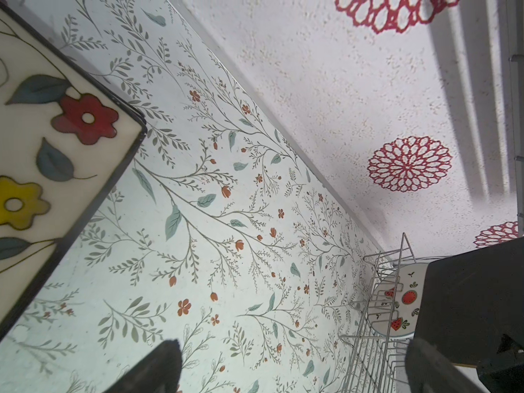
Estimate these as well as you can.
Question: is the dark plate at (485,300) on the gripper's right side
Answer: yes

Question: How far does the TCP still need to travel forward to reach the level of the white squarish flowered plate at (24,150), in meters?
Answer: Estimated 0.115 meters.

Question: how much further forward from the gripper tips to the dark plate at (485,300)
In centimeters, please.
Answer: The dark plate at (485,300) is 21.7 centimeters ahead.

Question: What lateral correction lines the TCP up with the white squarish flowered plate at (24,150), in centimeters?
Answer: Probably 19.0 centimeters left.

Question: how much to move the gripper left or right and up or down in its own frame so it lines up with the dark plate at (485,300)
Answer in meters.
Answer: Go 0.302 meters right and 0.193 meters down.

